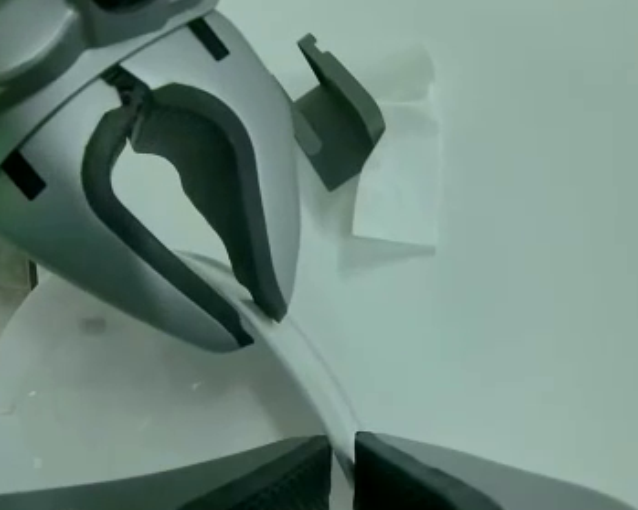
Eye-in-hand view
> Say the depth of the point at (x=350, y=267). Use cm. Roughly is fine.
34 cm
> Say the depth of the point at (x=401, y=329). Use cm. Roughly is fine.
31 cm
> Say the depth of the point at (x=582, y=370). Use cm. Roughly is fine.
22 cm
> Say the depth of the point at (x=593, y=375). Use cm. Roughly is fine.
21 cm
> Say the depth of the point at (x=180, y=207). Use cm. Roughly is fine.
47 cm
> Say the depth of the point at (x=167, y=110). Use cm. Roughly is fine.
9 cm
